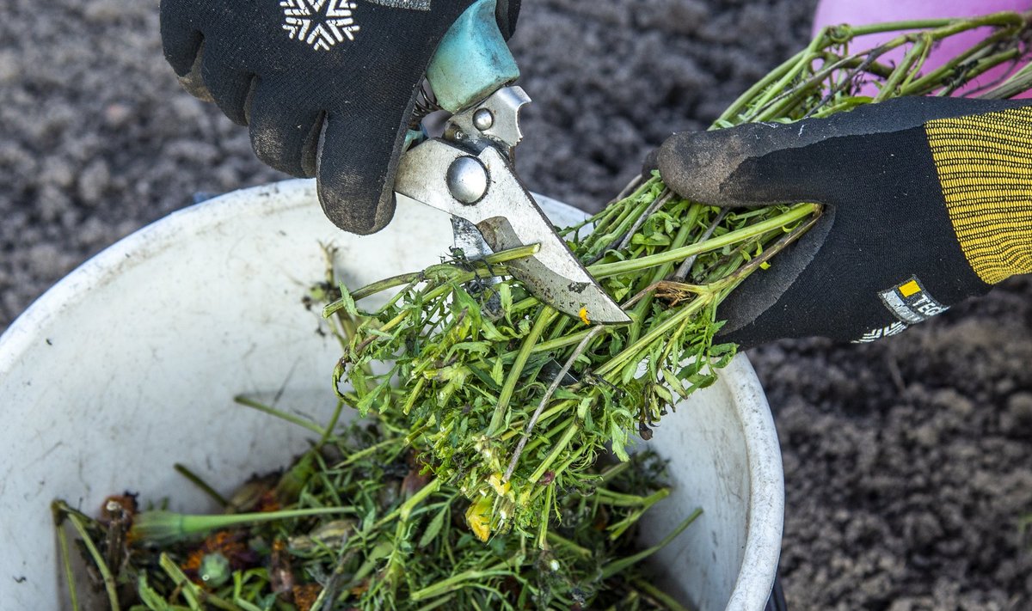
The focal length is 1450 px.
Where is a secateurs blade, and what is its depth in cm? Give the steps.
Location: (501, 202)
Endpoints: (445, 126), (598, 322)
Size in the image = √((598 − 445)² + (322 − 126)²) = 249 px
Physical size ≈ 8.0 cm
Distance = focal length × physical size / size in the image = 1450 × 8.0 / 249 = 46.6 cm
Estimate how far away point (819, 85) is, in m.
0.538
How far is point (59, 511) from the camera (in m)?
0.535
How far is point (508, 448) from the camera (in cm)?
45.7
